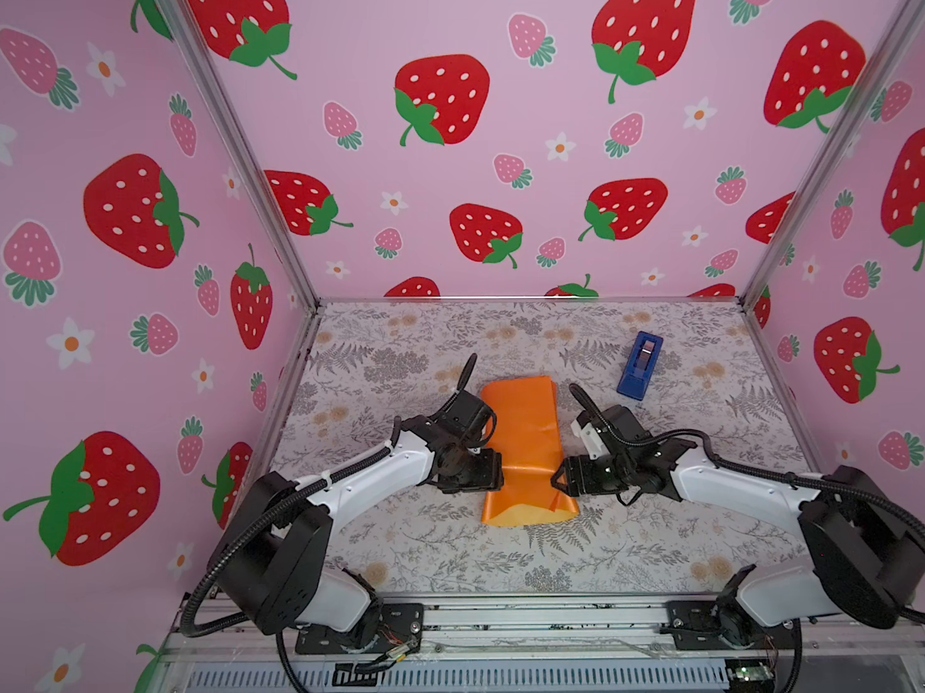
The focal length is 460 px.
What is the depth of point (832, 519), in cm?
44.4
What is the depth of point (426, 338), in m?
1.159
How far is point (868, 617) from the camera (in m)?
0.445
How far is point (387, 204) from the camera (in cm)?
105.6
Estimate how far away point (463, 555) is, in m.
0.832
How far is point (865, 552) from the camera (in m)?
0.439
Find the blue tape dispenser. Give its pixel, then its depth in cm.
(634, 381), 99.7 cm
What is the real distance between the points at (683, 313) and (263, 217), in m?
1.051
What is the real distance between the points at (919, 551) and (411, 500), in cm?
74.9
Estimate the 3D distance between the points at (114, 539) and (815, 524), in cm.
87.9
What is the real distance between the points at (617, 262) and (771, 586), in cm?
80.2
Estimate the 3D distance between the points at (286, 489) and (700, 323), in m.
1.053
